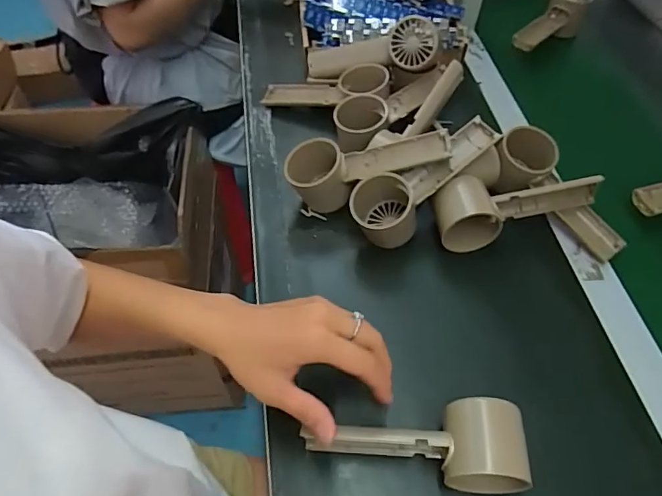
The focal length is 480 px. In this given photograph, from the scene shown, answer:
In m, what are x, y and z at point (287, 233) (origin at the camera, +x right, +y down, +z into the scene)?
(-0.044, -0.015, 0.487)

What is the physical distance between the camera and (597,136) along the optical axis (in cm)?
83.4

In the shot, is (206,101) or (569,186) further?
(206,101)

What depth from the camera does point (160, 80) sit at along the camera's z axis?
91.3 centimetres

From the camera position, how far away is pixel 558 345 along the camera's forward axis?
16.31 inches

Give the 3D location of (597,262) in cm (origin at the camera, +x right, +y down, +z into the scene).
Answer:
(26.5, 1.4, 46.6)

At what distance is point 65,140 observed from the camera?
881 mm

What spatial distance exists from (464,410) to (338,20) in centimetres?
48.5

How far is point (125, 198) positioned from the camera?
0.954 metres

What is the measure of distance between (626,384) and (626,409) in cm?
2.1

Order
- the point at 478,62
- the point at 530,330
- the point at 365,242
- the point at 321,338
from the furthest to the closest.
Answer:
1. the point at 478,62
2. the point at 365,242
3. the point at 530,330
4. the point at 321,338

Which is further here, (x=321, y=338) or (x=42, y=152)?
(x=42, y=152)

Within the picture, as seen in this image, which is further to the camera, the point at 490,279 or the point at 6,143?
the point at 6,143

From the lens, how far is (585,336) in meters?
0.416

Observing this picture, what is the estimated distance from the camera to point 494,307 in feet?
1.454

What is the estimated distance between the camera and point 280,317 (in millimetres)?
330

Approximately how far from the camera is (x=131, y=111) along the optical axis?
862 mm

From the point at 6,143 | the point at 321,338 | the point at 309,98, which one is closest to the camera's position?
the point at 321,338

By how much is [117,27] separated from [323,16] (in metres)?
0.344

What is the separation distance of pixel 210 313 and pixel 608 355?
0.335 m

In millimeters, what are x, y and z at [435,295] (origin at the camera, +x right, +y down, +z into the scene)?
(100, 46, 451)

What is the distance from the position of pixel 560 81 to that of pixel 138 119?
2.402ft

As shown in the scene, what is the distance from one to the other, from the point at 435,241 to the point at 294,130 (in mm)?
224
